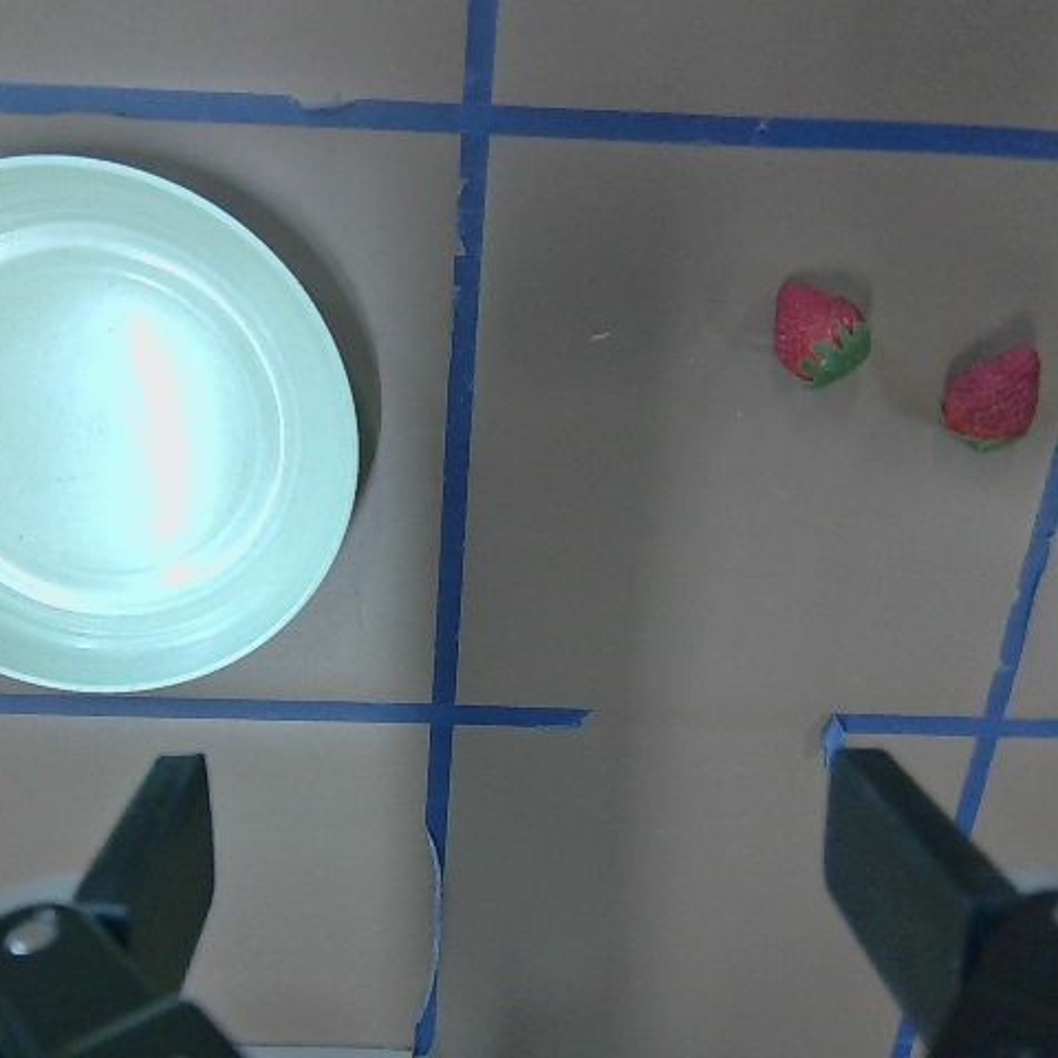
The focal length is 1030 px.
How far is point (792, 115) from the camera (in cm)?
35.8
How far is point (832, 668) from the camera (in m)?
0.437
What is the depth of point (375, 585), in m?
0.418
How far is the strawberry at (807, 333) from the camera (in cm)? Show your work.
True size ≈ 3.2 cm
Edges: (776, 322), (865, 356)
Size in pixels = √((865 − 776)² + (356 − 322)²) = 95 px
Depth = focal length × true size ÷ size in pixels = 1030 × 3.2 ÷ 95 = 34.7 cm
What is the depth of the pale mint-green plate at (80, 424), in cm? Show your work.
True size ≈ 19.8 cm
Edges: (77, 159), (77, 688)
Size in pixels = 688 − 159 = 529 px
Depth = focal length × true size ÷ size in pixels = 1030 × 19.8 ÷ 529 = 38.6 cm
